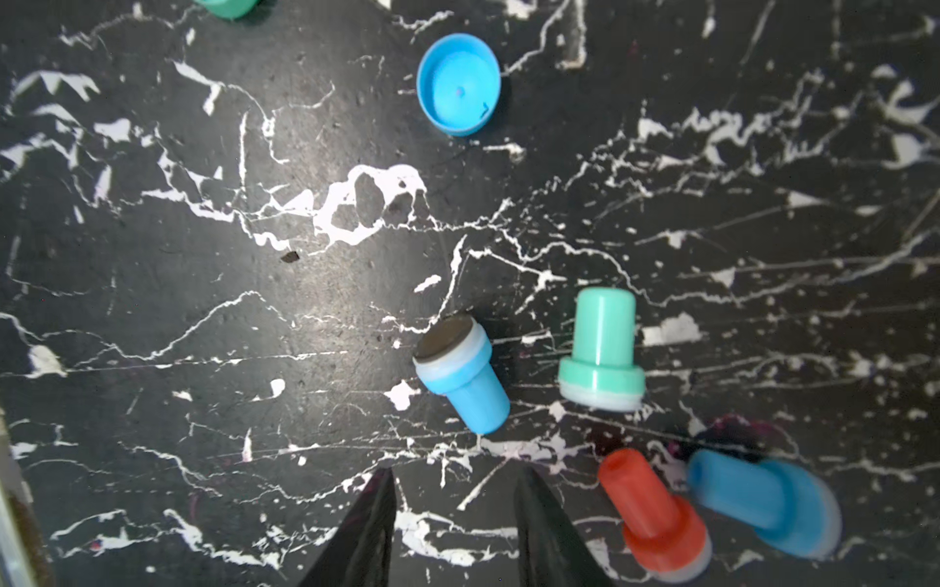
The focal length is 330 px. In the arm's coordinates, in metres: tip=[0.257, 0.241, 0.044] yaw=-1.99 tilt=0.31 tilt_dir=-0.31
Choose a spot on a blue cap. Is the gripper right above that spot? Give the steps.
Blue cap: pixel (458, 70)
Going straight down, the gripper lands at: (461, 418)
Offset right in the image ≈ -0.002 m
Offset up in the image ≈ 0.116 m
Image right, in the arm's axes = (cos(yaw), sin(yaw)) = (cos(-1.99), sin(-1.99)) = (-0.407, -0.913)
Image up, in the arm's axes = (-sin(yaw), cos(yaw)) = (0.913, -0.407)
Move = offset right × image right + offset up × image up = -0.002 × (-0.407, -0.913) + 0.116 × (0.913, -0.407) = (0.107, -0.045) m
New position = tip + move = (0.257, 0.241) + (0.107, -0.045) = (0.364, 0.196) m
Distance to move = √(0.107² + (-0.045)²) = 0.116 m
Lined up (within 0.02 m)? 0.116 ≥ 0.02, so no
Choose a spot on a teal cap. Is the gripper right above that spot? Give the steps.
Teal cap: pixel (602, 382)
Going straight down, the gripper lands at: (461, 418)
Offset right in the image ≈ 0.043 m
Offset up in the image ≈ 0.026 m
Image right, in the arm's axes = (cos(yaw), sin(yaw)) = (cos(-1.99), sin(-1.99)) = (-0.407, -0.913)
Image up, in the arm's axes = (-sin(yaw), cos(yaw)) = (0.913, -0.407)
Move = offset right × image right + offset up × image up = 0.043 × (-0.407, -0.913) + 0.026 × (0.913, -0.407) = (0.006, -0.050) m
New position = tip + move = (0.257, 0.241) + (0.006, -0.050) = (0.263, 0.191) m
Distance to move = √(0.006² + (-0.050)²) = 0.050 m
Lined up (within 0.02 m)? 0.050 ≥ 0.02, so no
